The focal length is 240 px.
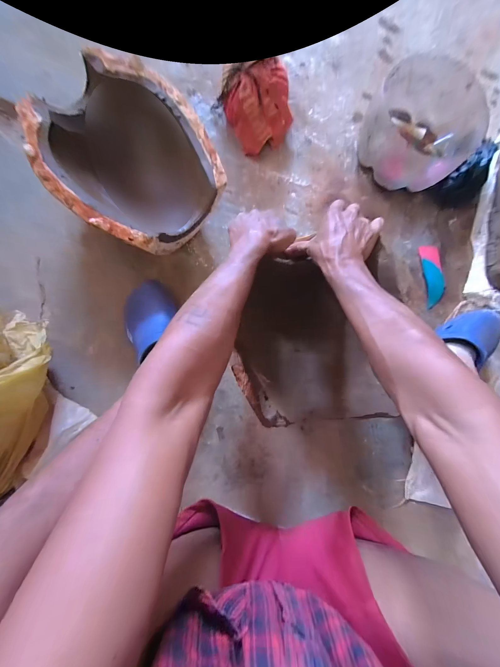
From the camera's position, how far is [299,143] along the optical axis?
59.5cm

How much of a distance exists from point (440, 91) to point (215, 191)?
1.926ft

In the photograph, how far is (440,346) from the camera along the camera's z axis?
245 mm

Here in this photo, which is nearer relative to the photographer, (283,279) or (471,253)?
(283,279)

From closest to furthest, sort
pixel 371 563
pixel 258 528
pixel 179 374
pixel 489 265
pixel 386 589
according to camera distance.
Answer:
pixel 179 374 < pixel 386 589 < pixel 371 563 < pixel 258 528 < pixel 489 265

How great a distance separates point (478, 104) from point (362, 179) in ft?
0.82

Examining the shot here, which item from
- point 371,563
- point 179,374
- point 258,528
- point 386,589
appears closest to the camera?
point 179,374

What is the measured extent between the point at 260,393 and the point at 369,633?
1.037ft

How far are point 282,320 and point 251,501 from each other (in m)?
0.39

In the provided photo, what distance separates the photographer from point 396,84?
54.1cm

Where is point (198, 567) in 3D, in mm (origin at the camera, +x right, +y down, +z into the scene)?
(-64, 290, 292)

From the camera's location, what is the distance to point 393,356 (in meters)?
0.26

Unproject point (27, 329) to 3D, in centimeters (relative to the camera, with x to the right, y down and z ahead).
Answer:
(-43.4, -0.7, 46.0)

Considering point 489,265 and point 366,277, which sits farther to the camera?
point 489,265

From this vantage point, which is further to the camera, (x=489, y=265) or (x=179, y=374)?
(x=489, y=265)

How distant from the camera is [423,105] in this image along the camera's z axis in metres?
0.60

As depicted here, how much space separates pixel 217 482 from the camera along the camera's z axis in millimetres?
498

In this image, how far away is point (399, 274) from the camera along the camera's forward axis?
23.21 inches

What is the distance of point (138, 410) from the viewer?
0.622 ft

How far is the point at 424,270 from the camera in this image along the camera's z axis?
588 mm

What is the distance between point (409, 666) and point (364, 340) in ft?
1.19

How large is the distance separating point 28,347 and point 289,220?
616 millimetres

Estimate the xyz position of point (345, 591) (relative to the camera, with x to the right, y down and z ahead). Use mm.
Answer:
(132, 355, 325)
